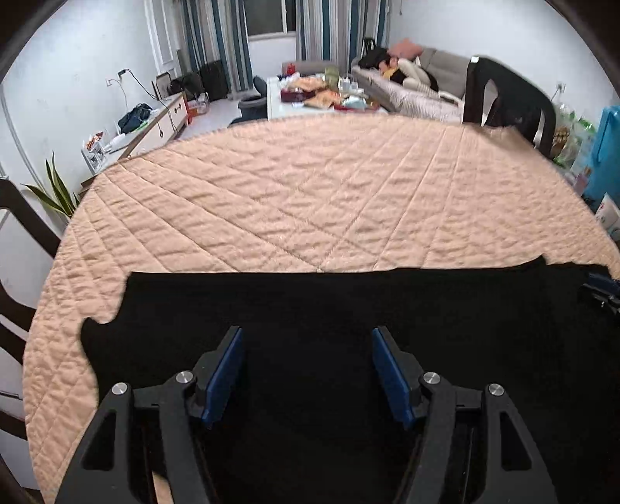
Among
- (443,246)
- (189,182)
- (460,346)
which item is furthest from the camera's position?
(189,182)

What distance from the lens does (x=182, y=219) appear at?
18.8 centimetres

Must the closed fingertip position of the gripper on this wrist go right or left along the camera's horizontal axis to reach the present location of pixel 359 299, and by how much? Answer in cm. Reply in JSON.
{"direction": "right", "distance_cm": 3.2}

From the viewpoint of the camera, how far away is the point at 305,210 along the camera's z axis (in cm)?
18.6

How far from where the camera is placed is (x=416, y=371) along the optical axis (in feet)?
0.249

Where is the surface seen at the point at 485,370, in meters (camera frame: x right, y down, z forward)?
(0.113, 0.066, 0.109)

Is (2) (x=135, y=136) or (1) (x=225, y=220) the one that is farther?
(2) (x=135, y=136)

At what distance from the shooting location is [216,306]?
0.142 metres

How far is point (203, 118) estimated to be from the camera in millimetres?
2252

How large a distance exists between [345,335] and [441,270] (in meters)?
0.085

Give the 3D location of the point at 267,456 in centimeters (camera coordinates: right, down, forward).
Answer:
(-2.0, 9.8, 9.3)

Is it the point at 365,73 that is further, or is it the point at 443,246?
the point at 365,73

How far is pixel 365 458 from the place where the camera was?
9.0 cm

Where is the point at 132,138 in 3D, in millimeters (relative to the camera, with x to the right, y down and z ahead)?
(-1180, -871, 1121)

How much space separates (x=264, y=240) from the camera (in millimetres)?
171

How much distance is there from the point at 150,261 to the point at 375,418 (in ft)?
0.636

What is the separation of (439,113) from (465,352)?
5.996ft

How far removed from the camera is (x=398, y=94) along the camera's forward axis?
1548mm

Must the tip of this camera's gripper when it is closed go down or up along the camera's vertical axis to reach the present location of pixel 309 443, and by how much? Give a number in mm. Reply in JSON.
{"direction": "down", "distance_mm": 55}

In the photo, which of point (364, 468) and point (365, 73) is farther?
point (365, 73)

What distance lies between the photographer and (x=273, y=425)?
0.103 m

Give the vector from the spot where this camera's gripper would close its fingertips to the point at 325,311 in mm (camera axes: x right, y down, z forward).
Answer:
(12, -9, 8)

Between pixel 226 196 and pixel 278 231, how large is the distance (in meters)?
0.068

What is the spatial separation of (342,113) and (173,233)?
295 millimetres

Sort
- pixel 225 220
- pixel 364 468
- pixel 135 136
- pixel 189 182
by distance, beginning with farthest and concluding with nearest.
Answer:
1. pixel 135 136
2. pixel 189 182
3. pixel 225 220
4. pixel 364 468

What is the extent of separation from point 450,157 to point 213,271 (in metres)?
0.298

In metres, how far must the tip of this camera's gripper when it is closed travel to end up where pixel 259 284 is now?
0.043
